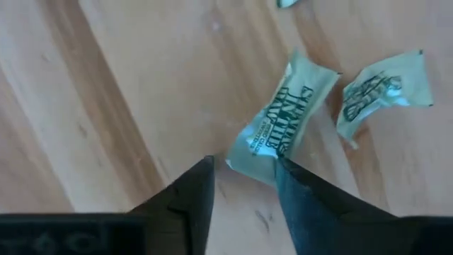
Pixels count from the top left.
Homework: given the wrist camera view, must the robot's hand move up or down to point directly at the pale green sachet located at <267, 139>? Up.
